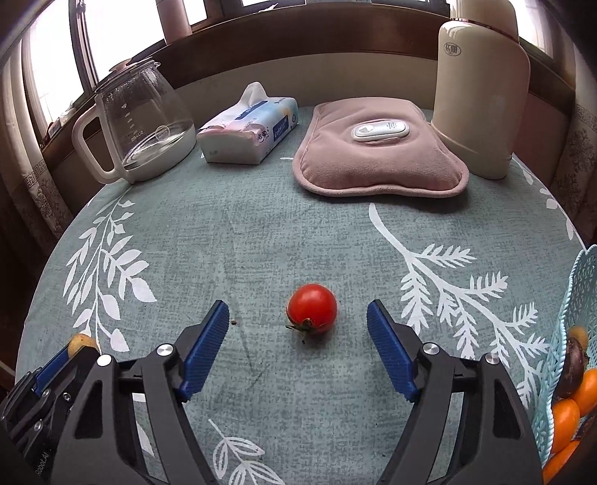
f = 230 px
> Pulled directly away from the camera, would the red tomato @ <312, 309> lead the way ahead of the tissue pack?
Options: no | yes
no
> If someone wrongly assumed the red tomato @ <312, 309> and the tissue pack were equally far from the camera, would they overestimate or underestimate how big the tissue pack is compared with the red tomato @ <312, 309>?
Options: overestimate | underestimate
underestimate
